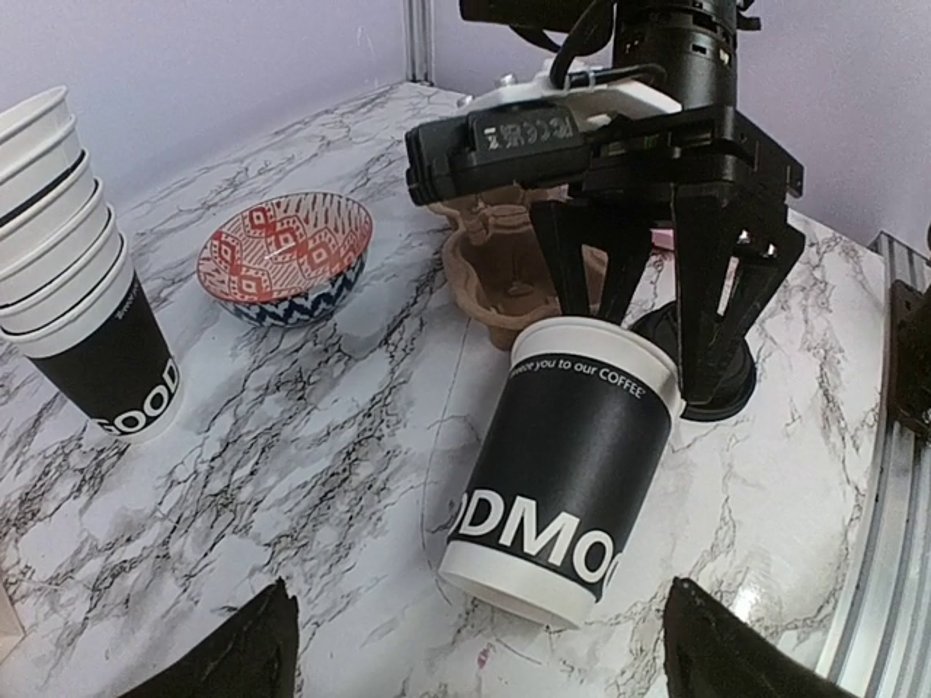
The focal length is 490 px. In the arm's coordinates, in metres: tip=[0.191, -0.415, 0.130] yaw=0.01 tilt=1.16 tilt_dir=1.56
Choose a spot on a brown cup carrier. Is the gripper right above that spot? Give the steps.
Brown cup carrier: pixel (492, 258)
Spot straight below the gripper: (472, 669)
Gap right in the image ≈ 0.014 m
Gap up in the image ≈ 0.245 m
Image right, in the arm's axes = (cos(yaw), sin(yaw)) = (cos(0.01), sin(0.01)) = (1.000, 0.010)
Image up, in the arm's axes = (-sin(yaw), cos(yaw)) = (-0.010, 1.000)
Move = gap right * image right + gap up * image up = 0.014 * (1.000, 0.010) + 0.245 * (-0.010, 1.000) = (0.012, 0.245) m
Target = tip + move = (0.191, -0.415) + (0.012, 0.245) = (0.203, -0.170) m
Length of the move = sqrt(0.012^2 + 0.245^2) = 0.245 m
Lined up (within 0.02 m)? 0.245 >= 0.02, so no
